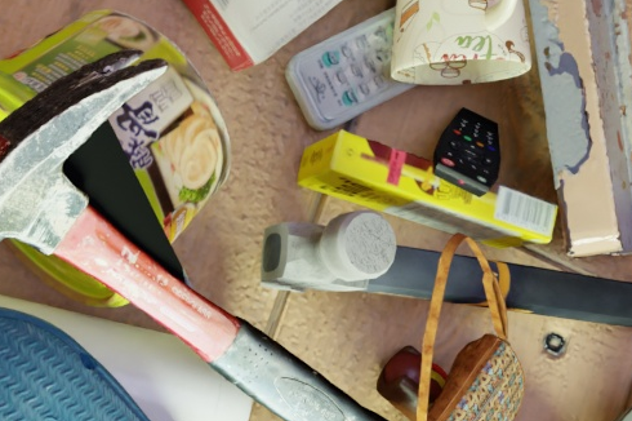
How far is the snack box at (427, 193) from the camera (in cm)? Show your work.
Opposite edges: (302, 152), (553, 232)
True size across the line of sight ≈ 16.0 cm
Apparent size = sqrt((553 - 302)^2 + (232 - 152)^2) = 263 px
Focal length ≈ 1180 px
Distance from the camera = focal length * true size / apparent size = 1180 * 16.0 / 263 = 71.8 cm
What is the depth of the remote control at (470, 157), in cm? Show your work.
Opposite edges: (486, 117), (455, 185)
True size across the line of sight ≈ 4.5 cm
Apparent size = sqrt((486 - 455)^2 + (185 - 117)^2) = 75 px
Distance from the camera = focal length * true size / apparent size = 1180 * 4.5 / 75 = 70.8 cm
